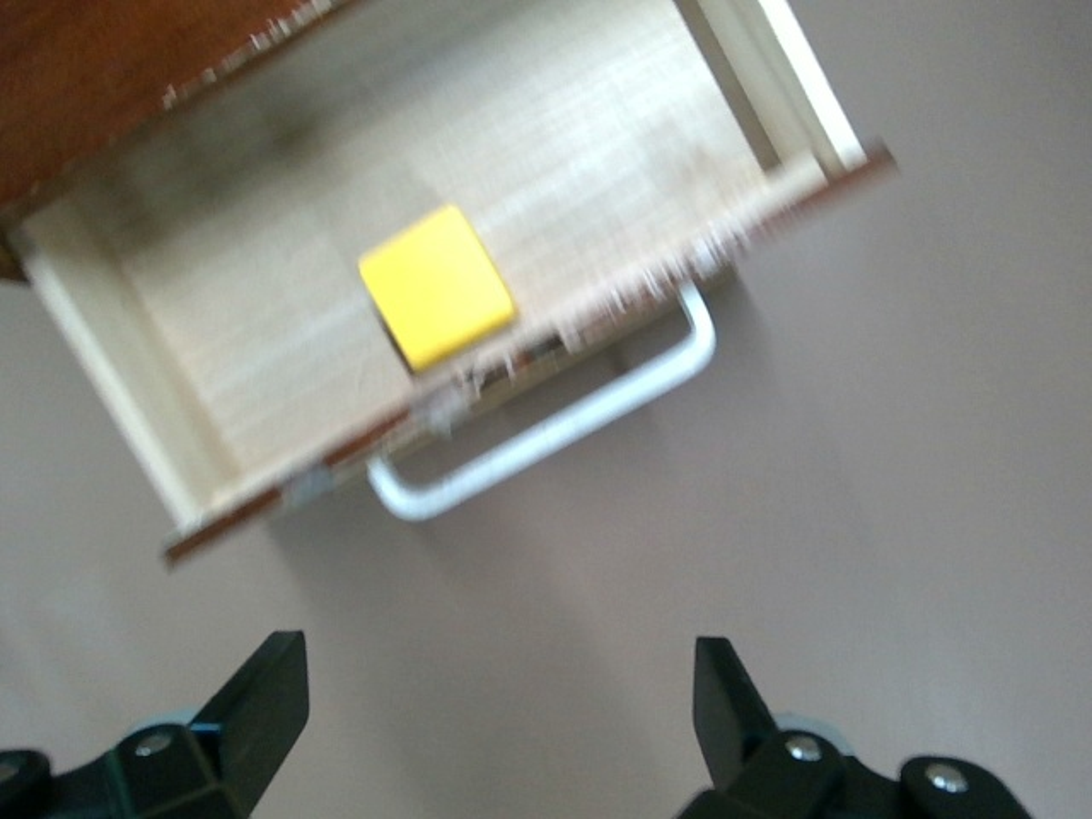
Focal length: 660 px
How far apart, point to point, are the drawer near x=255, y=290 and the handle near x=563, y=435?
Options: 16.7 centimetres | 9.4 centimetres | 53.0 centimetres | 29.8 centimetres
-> 16.7 centimetres
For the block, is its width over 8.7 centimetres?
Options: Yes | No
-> No
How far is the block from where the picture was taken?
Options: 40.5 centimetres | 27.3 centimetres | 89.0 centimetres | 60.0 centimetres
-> 27.3 centimetres
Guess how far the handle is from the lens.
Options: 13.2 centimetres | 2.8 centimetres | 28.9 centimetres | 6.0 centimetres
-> 28.9 centimetres
